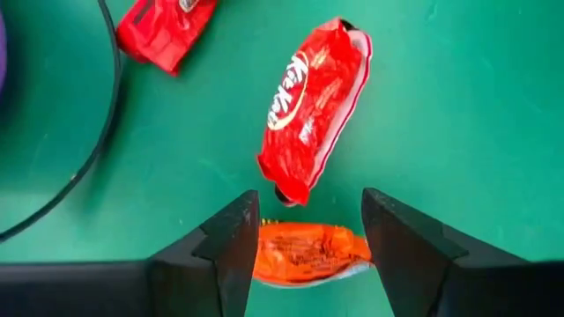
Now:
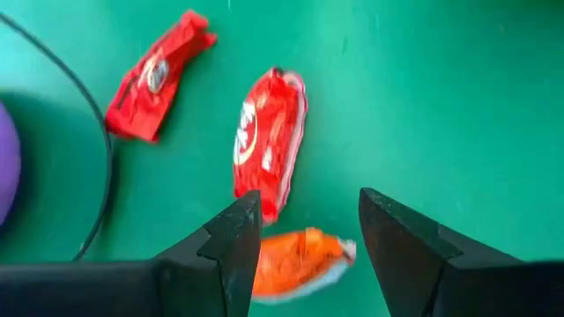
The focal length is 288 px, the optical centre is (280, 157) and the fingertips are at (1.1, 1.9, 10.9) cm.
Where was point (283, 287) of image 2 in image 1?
[298, 279]
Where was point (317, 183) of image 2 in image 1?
[357, 167]
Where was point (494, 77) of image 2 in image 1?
out of view
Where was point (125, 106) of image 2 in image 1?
[145, 22]
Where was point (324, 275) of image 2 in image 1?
[342, 273]
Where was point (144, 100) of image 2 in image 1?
[170, 20]
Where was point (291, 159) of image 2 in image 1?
[333, 135]
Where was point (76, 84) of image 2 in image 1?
out of view
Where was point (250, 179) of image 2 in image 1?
[283, 149]
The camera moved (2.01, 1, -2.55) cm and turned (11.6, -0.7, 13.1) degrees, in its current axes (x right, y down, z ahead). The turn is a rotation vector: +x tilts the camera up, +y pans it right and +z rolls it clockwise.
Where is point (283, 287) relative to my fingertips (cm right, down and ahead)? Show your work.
In image 1: (298, 279)
Lens distortion: small
Corrected for the turn = (298, 279) rotated by (-11.6, 0.7, -13.1) degrees = (341, 346)
Disparity in y = 346 - 287 = 59 px
Pixels from centre = 346 - 157 = 189 px
Depth = (focal length · move down - pixels from centre · move ahead) / disparity = (288 · 1 - 189 · (-2.55)) / 59 = (288 - (-481.95)) / 59 = 769.95 / 59 = 13.1 cm
Right of the camera = (x - centre x) · depth / focal length = (283 - 280) · 13.1 / 288 = 0.1 cm
Down from the camera = (y - centre y) · depth / focal length = (287 - 157) · 13.1 / 288 = 5.9 cm
Offset = (right, down, depth) - fingertips = (0.1, 5.9, 13.1) - (1.1, 1.9, 10.9) = (-1.0, 4.0, 2.2) cm
Between the fingers? no
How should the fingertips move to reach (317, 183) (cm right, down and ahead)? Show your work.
In image 1: (357, 167)
Lens distortion: small
Corrected for the turn = (357, 167) rotated by (-11.6, 0.7, -13.1) degrees = (370, 207)
Disparity in x = 370 - 317 = 53 px
Pixels from centre = 370 - 280 = 90 px
Depth = (focal length · move right - pixels from centre · move ahead) / disparity = (288 · 2.01 - 90 · (-2.55)) / 53 = (578.88 - (-229.5)) / 53 = 808.38 / 53 = 15.3 cm
Right of the camera = (x - centre x) · depth / focal length = (317 - 280) · 15.3 / 288 = 2.0 cm
Down from the camera = (y - centre y) · depth / focal length = (183 - 157) · 15.3 / 288 = 1.4 cm
Offset = (right, down, depth) - fingertips = (2.0, 1.4, 15.3) - (1.1, 1.9, 10.9) = (0.9, -0.5, 4.4) cm
Between the fingers? no
